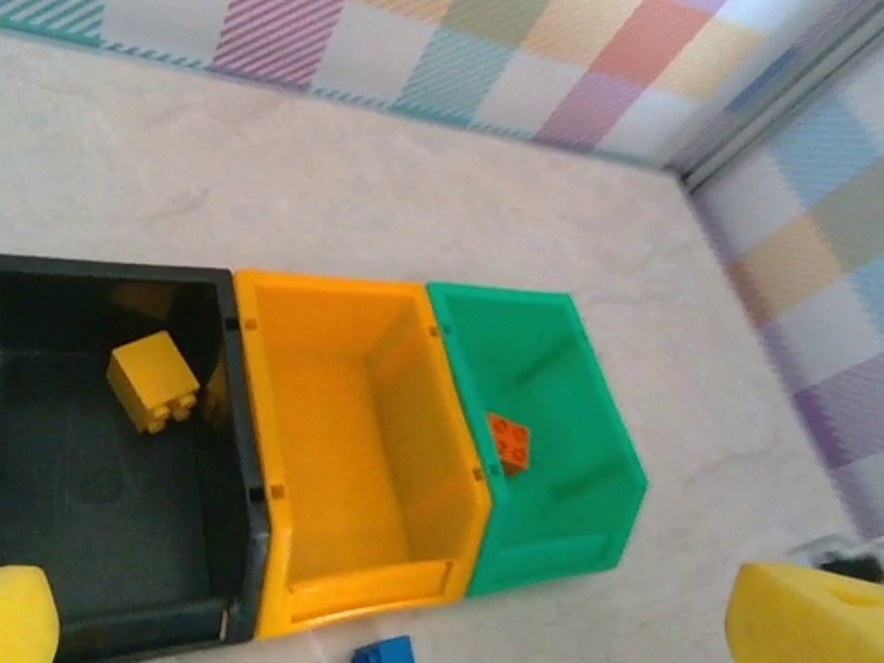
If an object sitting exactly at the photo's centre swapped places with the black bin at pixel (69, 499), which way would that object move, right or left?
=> left
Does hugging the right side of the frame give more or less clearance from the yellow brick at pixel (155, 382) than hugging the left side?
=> more
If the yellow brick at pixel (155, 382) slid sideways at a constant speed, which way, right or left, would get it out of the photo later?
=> right
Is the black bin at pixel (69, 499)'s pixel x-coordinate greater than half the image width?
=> no
